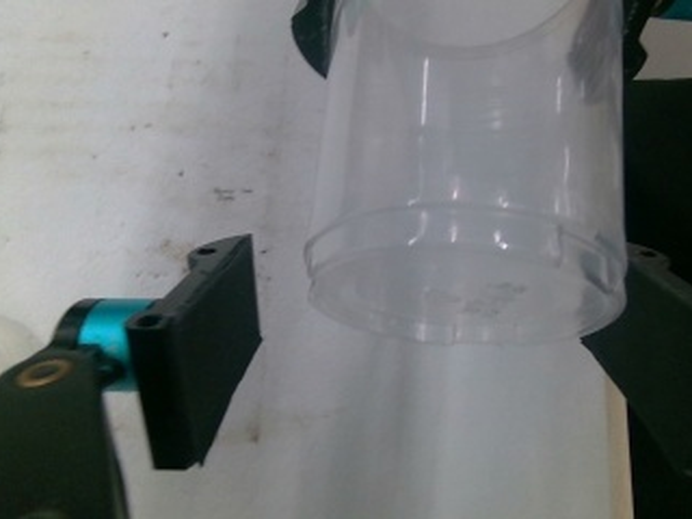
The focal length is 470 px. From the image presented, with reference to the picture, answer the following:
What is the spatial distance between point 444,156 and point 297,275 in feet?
0.411

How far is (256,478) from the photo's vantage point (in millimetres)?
179

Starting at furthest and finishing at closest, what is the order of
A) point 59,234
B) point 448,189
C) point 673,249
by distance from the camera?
point 673,249 → point 59,234 → point 448,189

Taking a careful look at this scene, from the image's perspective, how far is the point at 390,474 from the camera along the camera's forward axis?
0.587ft

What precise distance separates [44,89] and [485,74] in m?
0.210

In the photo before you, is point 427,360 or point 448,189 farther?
point 427,360

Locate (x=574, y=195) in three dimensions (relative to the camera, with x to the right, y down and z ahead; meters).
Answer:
(0.039, -0.011, 0.078)

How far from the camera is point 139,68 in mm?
216

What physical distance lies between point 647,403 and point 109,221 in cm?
19.8

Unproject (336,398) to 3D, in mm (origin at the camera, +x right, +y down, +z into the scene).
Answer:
(-3, 55, 185)

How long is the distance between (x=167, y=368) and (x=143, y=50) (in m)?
0.192

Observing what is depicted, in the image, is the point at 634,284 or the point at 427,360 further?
the point at 427,360

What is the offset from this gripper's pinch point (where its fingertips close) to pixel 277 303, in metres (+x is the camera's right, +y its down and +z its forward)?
(-0.045, 0.011, 0.080)

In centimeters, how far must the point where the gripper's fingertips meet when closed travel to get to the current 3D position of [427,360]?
8.3

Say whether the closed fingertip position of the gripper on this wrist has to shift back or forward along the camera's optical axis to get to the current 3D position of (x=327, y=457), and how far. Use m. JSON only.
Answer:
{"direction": "forward", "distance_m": 0.068}

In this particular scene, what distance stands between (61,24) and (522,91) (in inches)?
8.93

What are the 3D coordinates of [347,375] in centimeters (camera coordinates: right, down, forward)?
(0.1, 4.6, 18.7)

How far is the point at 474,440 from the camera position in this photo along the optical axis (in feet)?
0.594

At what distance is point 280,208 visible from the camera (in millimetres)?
201

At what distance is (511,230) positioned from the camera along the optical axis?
7.6 cm

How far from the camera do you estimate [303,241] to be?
198 millimetres

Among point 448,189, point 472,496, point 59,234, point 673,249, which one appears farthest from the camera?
point 673,249

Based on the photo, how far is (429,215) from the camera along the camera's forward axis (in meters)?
0.078

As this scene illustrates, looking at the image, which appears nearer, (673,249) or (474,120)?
(474,120)

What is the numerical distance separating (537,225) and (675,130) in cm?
31.7

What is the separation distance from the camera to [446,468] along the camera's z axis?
7.05 inches

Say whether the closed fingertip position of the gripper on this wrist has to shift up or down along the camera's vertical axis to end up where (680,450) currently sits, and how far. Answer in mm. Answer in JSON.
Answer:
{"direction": "down", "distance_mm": 26}
